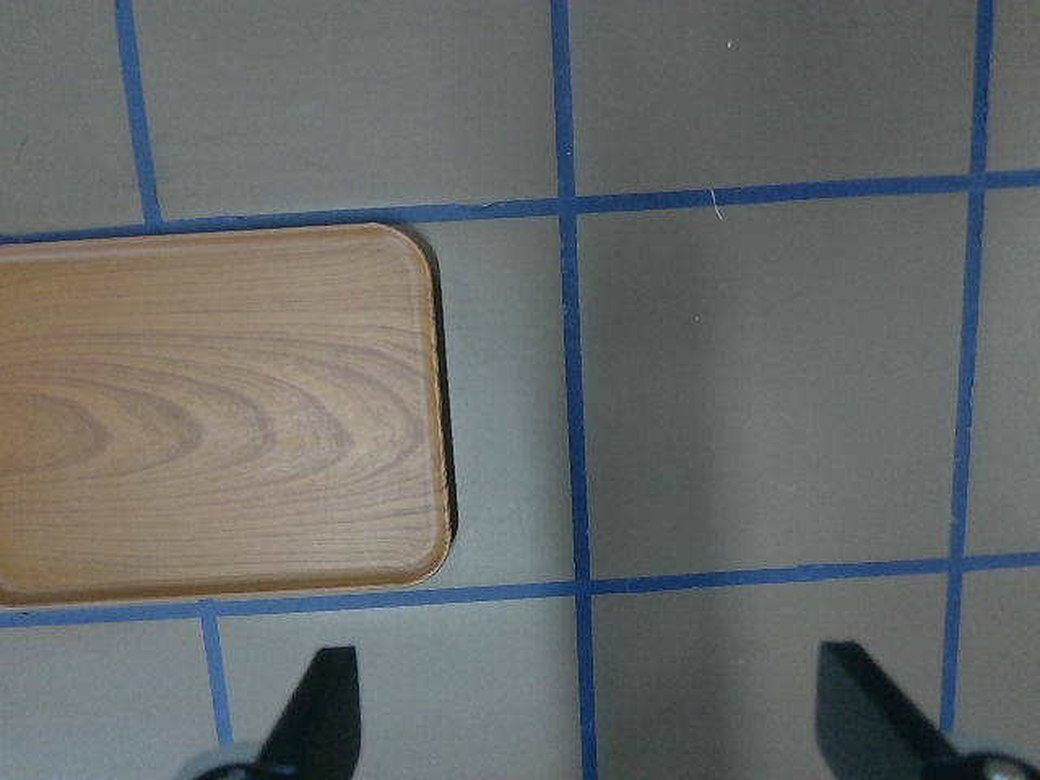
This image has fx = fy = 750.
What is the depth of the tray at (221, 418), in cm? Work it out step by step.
Physical span ≈ 22.4 cm
Opposite edges: (207, 235), (227, 594)
Apparent span = √((227 - 207)² + (594 - 235)²) = 360 px
Distance = focal length × physical span / apparent span = 750 × 22.4 / 360 = 46.7 cm
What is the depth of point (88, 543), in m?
0.472
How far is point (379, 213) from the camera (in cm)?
43.8
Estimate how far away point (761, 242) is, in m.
0.444
